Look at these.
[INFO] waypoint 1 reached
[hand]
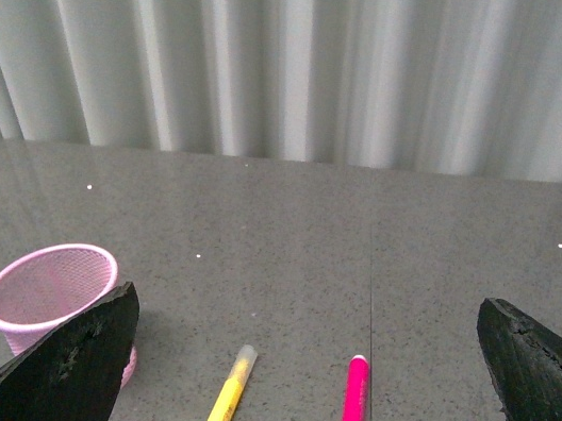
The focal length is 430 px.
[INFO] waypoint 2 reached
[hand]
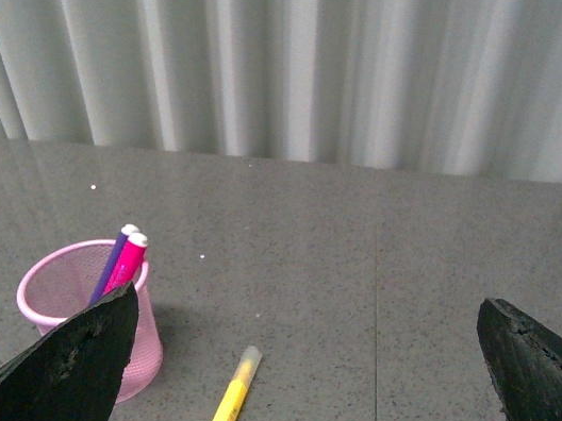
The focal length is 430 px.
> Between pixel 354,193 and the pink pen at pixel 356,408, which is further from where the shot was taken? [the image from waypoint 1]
It's pixel 354,193.
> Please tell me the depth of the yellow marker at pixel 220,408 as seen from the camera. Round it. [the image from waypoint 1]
The depth is 31 cm.
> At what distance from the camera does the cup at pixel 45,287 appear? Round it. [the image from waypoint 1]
It's about 33 cm away.
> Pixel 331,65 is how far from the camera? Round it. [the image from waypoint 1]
I'd estimate 65 cm.
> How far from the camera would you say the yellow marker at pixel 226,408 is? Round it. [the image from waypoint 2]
31 cm from the camera.
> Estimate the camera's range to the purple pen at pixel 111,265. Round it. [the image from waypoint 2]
32 cm from the camera.
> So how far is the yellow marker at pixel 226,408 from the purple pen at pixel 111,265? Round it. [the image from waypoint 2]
14 cm
